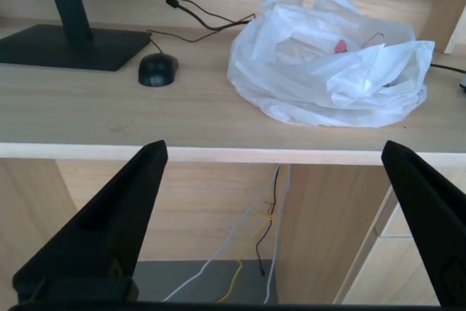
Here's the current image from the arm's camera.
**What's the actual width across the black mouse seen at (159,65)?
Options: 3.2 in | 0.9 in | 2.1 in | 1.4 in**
2.1 in

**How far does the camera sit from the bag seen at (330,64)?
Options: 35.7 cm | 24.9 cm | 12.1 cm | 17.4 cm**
24.9 cm

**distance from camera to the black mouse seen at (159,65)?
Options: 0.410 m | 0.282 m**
0.410 m

